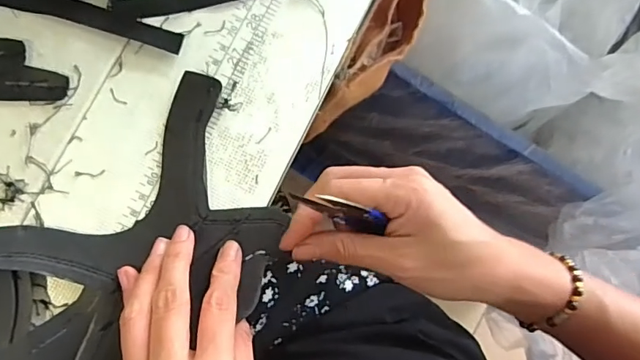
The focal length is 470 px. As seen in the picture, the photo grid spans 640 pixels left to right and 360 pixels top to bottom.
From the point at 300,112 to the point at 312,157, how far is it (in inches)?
26.89

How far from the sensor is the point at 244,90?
0.27m

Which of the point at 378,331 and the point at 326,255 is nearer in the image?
the point at 326,255

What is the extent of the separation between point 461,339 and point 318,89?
0.30 m

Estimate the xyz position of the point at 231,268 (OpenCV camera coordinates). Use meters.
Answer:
(-0.047, 0.046, 0.237)

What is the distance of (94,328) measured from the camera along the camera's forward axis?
0.23 metres

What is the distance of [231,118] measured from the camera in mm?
267

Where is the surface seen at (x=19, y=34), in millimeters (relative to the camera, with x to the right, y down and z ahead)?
(-163, -79, 239)

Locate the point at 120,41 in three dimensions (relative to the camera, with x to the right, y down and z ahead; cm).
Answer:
(-11.5, -7.9, 25.9)

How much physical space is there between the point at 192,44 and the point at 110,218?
110 millimetres

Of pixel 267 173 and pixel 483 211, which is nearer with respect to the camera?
pixel 267 173

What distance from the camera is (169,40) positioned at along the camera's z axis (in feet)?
0.87

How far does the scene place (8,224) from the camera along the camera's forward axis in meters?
0.23

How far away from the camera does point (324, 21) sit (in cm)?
28.8

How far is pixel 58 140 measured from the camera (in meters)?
0.24

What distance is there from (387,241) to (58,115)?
0.624ft

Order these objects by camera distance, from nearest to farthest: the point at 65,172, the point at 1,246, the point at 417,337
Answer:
the point at 1,246 → the point at 65,172 → the point at 417,337

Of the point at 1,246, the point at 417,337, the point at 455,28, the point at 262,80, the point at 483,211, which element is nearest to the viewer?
the point at 1,246

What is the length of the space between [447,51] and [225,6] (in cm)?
29.0

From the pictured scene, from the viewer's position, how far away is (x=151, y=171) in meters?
0.25

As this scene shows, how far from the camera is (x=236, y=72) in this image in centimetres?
27.2

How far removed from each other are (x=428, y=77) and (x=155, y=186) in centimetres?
36.2

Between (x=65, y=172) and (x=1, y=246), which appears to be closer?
(x=1, y=246)
